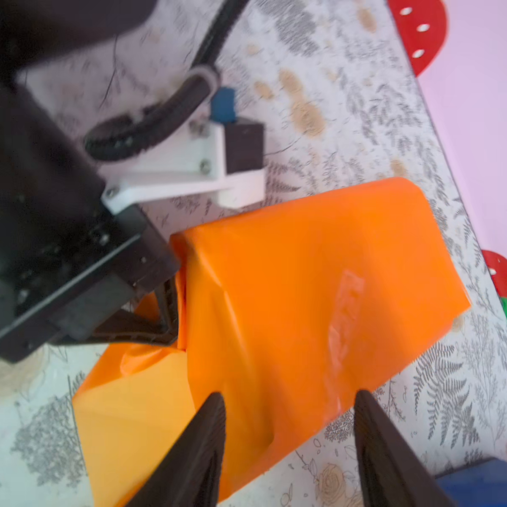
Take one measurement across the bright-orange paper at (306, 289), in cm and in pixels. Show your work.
True size ≈ 30.4 cm
Edge pixels: (83, 452), (427, 202)
Size in the image = √((427 − 83)² + (452 − 202)²) = 425 px
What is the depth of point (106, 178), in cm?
13.4
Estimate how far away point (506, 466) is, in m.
0.32
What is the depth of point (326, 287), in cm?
18.7
